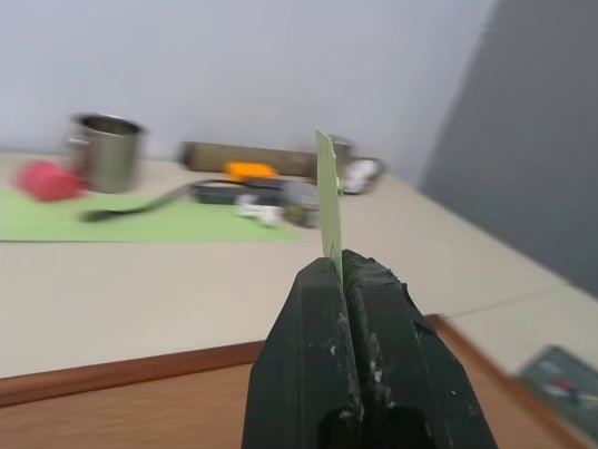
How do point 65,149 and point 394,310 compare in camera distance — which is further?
point 65,149

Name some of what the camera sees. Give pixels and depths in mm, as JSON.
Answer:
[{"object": "grey tray", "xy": [585, 396], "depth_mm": 367}]

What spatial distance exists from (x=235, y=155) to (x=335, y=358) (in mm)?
640

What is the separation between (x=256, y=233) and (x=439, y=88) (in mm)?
617

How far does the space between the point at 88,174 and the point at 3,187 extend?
0.08m

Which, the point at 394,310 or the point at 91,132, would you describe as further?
the point at 91,132

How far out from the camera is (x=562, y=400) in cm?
35.3

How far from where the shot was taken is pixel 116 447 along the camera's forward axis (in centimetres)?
21.5

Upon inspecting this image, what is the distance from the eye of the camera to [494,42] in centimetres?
85.5

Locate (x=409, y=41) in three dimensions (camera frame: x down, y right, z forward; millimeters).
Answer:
(-346, 209, 822)

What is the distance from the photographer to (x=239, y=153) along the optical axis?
2.236ft

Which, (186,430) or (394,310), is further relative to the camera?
(186,430)

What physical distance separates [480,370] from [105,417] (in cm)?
28.3

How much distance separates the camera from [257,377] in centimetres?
6.3

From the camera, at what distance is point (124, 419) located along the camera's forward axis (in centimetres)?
23.1

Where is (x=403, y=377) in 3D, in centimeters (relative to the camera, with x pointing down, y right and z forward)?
(2.1, 1.4, 5.8)

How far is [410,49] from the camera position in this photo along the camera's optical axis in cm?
83.2

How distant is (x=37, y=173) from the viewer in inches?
17.39
